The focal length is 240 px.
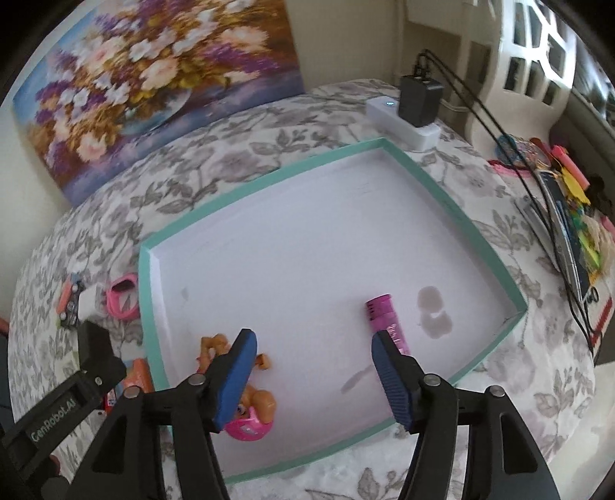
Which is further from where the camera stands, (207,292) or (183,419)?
(207,292)

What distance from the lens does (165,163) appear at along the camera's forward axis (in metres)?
0.307

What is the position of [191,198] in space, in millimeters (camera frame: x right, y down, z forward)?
(-147, -89, 255)

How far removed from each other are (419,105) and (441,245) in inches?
6.82

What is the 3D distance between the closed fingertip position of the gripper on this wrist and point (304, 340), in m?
0.045

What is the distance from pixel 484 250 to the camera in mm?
164

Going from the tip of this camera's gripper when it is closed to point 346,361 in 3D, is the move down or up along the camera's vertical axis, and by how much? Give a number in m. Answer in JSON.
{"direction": "down", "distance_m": 0.029}

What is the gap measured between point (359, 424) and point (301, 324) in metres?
0.088

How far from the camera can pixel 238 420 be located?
118 millimetres

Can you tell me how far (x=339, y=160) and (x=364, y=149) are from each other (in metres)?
0.031

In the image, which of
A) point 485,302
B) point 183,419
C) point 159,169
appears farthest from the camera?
point 159,169

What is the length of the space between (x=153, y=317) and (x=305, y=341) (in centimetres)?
13.7

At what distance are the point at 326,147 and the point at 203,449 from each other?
0.303 m

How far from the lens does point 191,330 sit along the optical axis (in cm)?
18.2

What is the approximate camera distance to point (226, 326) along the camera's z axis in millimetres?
181

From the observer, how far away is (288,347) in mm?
170

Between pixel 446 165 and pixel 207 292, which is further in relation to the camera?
pixel 446 165

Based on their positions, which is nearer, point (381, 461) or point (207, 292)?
point (381, 461)

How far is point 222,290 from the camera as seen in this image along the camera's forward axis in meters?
0.195

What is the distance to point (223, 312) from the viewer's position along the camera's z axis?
18.6cm

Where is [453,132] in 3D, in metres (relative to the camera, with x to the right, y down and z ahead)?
(0.223, -0.218, 0.275)

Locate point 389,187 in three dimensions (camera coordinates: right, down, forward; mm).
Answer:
(81, -86, 225)

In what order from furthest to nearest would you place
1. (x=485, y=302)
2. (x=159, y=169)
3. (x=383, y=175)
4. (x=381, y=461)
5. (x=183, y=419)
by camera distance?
(x=159, y=169), (x=383, y=175), (x=485, y=302), (x=381, y=461), (x=183, y=419)

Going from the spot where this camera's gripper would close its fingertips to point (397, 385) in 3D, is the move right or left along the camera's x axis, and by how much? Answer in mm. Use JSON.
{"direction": "right", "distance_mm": 28}

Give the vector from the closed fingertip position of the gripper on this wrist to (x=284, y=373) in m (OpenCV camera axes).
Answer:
(-0.021, 0.038, 0.032)

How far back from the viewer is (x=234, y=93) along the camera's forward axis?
0.315 metres
